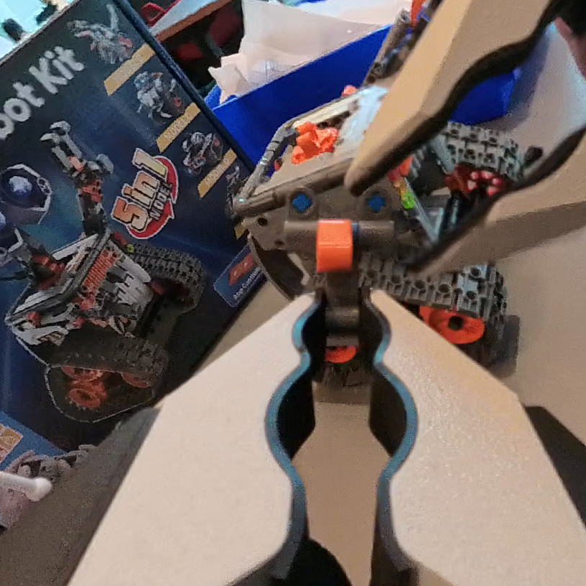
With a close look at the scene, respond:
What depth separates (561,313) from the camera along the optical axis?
0.948ft

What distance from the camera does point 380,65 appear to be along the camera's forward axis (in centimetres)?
32.9

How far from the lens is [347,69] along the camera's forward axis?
1.537ft

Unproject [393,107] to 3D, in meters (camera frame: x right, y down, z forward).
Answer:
(0.024, -0.042, 0.137)

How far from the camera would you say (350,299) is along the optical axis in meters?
0.14

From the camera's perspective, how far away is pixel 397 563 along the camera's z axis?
0.07m

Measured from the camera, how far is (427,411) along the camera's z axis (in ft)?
0.30

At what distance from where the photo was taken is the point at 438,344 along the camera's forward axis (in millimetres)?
108

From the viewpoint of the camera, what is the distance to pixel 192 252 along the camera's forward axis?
1.486 ft

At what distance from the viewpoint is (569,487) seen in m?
0.07
